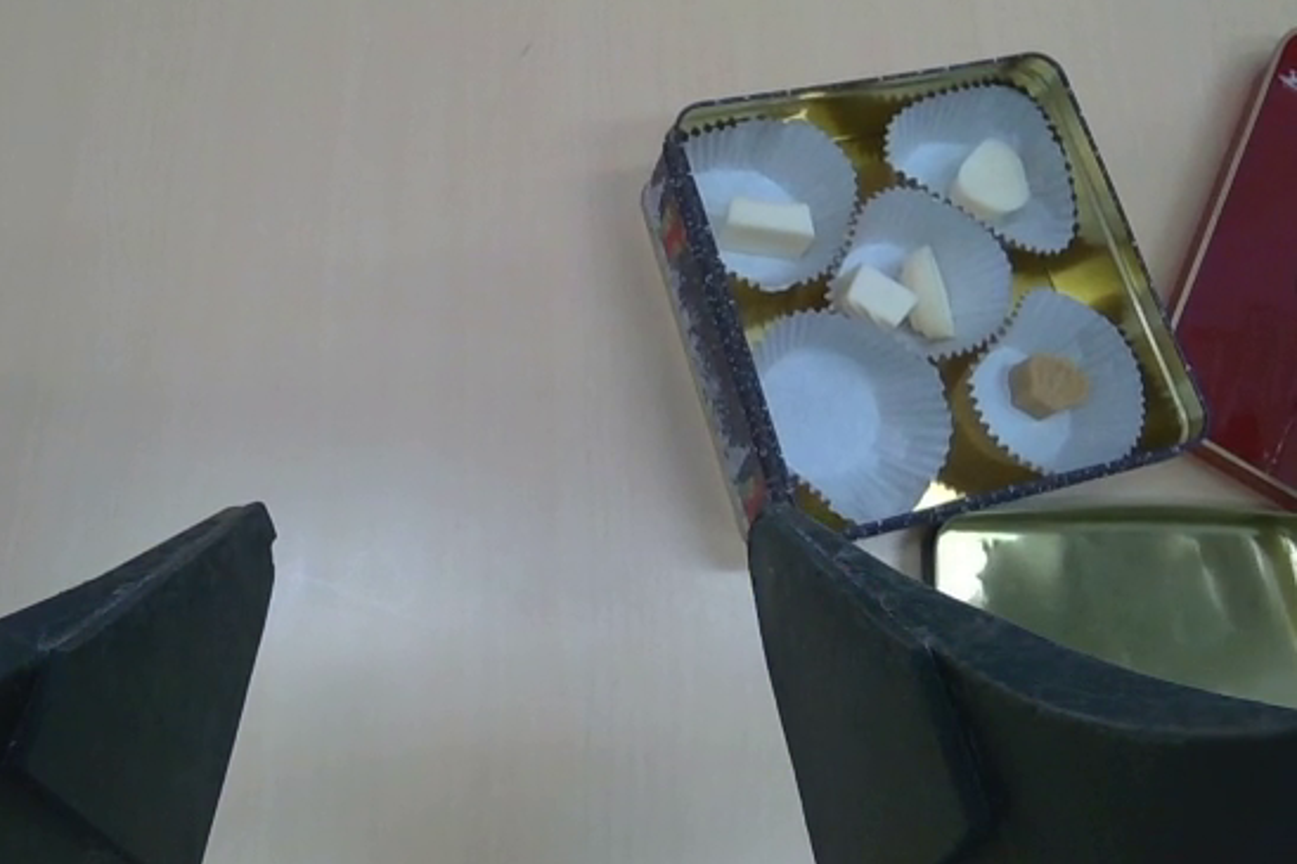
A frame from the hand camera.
Confirm or deny: the small tan chocolate located at (1047, 384) is wider than 50 mm. True or false?
false
